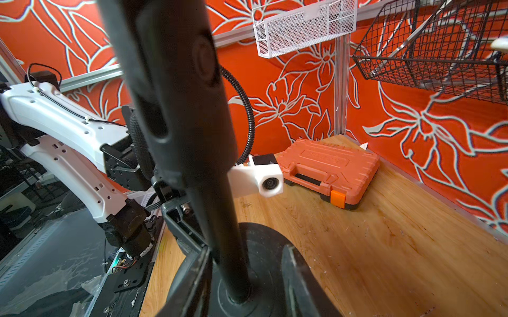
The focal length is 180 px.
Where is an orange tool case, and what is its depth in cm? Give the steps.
Location: (336, 169)
Edges: (286, 149), (367, 185)
Size in pixels = √((367 - 286)² + (185 - 149)²) = 89 px
True size ≈ 26.5 cm
Depth = focal length × true size / size in pixels = 180 × 26.5 / 89 = 53.6 cm
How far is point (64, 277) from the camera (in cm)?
48.3
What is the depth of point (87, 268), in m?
0.492
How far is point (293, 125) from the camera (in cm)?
76.3
